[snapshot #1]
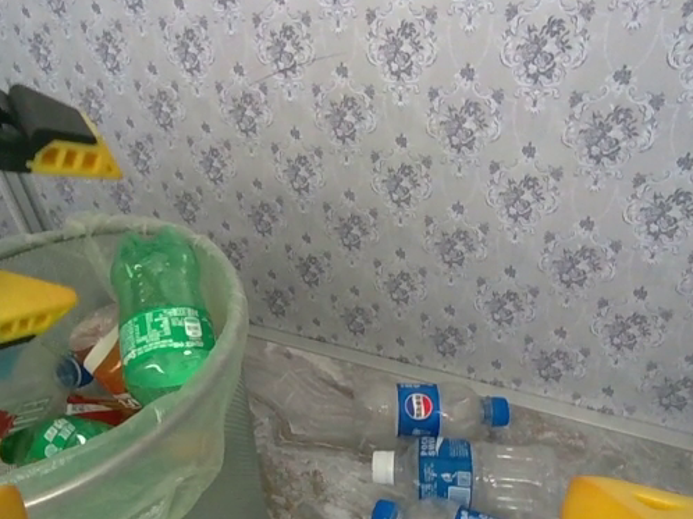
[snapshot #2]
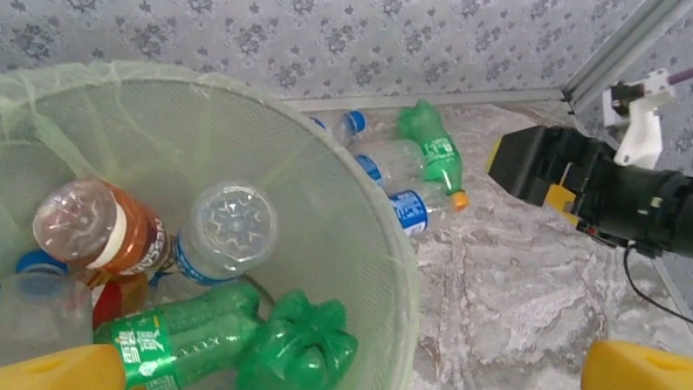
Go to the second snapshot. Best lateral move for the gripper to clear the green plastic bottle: right.
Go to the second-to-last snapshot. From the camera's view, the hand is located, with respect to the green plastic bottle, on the right.
